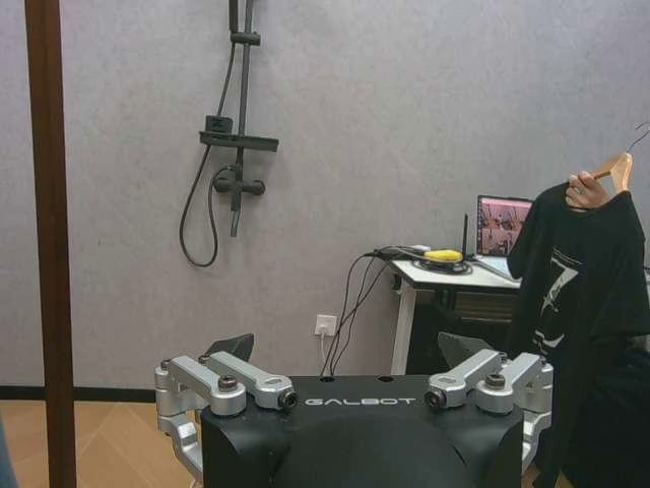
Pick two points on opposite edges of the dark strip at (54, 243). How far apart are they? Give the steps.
True size ~ 5.3 cm
Endpoints: (39, 244), (67, 243)
Size in pixels = sqrt((67 - 39)**2 + (244 - 243)**2) = 28 px
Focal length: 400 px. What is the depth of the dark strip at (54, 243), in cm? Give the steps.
Depth = focal length * true size / size in pixels = 400 * 5.3 / 28 = 75.7 cm
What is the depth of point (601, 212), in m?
0.78
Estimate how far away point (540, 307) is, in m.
0.98
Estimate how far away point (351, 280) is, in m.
1.68
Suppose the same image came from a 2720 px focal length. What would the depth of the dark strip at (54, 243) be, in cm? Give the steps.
Depth = focal length * true size / size in pixels = 2720 * 5.3 / 28 = 514.9 cm
